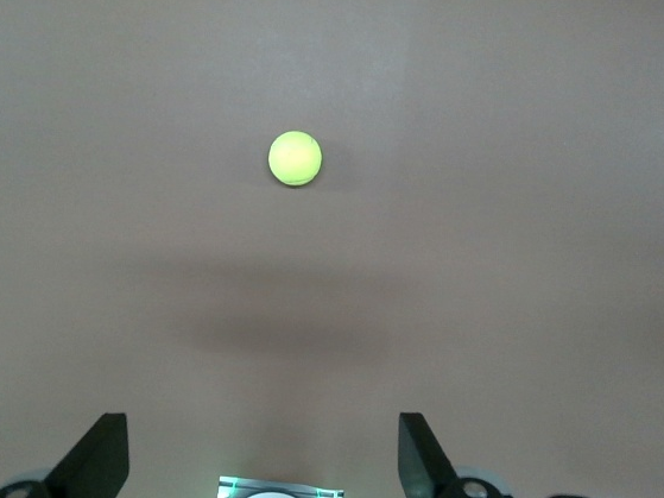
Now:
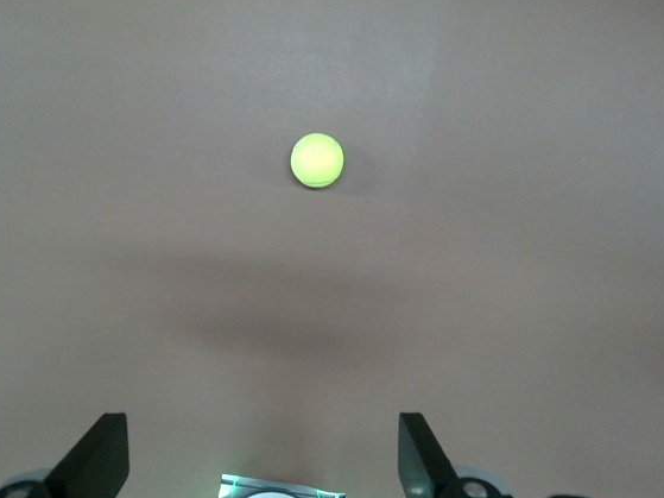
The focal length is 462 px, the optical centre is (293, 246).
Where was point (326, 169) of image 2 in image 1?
[304, 166]
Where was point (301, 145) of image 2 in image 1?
[278, 144]
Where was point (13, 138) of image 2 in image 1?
out of view
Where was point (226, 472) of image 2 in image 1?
[224, 474]
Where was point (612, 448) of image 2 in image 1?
[611, 434]
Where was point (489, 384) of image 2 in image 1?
[483, 375]
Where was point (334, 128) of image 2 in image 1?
[311, 126]
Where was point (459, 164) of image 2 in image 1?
[439, 155]
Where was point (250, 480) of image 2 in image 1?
[248, 481]
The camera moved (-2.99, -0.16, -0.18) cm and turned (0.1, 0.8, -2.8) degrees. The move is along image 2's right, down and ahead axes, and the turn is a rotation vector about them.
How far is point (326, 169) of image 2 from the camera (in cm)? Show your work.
Match in image 1: (304, 166)
Lens distortion: small
With the camera's turn undone = (304, 166) rotated by (-0.1, -0.8, 2.8) degrees = (301, 167)
Disparity in x = 301 - 326 = -25 px
Pixels from centre = 301 - 293 = 8 px
Depth = (focal length * move right - pixels from centre * move ahead) / disparity = (462 * (-2.99) - 8 * (-0.18)) / (-25) = (-1381.38 - (-1.44)) / (-25) = -1379.94 / (-25) = 55.2 cm
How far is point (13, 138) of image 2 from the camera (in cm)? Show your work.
Match in image 1: out of view, so can't triangulate
Estimated depth: about 60.5 cm
